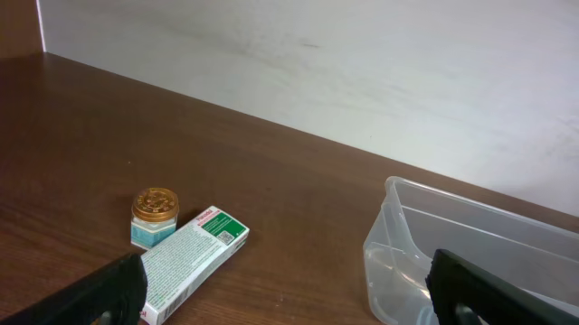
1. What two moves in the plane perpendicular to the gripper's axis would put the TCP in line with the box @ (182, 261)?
Move 91 millimetres to the left and 112 millimetres down.
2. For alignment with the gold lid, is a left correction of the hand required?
yes
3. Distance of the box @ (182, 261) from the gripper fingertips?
About 185 millimetres from the box @ (182, 261).
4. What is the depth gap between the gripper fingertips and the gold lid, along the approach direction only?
Roughly 151 millimetres ahead of the tips.
